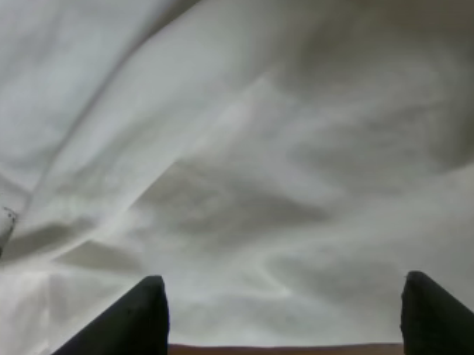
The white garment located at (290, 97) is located 2.7 in from the end effector's fingertips.
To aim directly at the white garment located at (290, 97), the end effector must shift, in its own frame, up.
